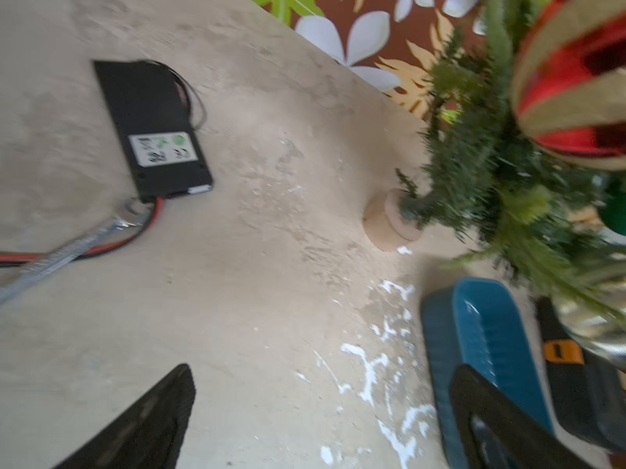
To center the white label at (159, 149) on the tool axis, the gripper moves 16 centimeters to the left and 4 centimeters up.
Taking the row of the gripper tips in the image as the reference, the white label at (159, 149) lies above it.
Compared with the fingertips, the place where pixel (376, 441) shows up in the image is lower.
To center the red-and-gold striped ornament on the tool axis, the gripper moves 9 centimeters to the right and 9 centimeters up.
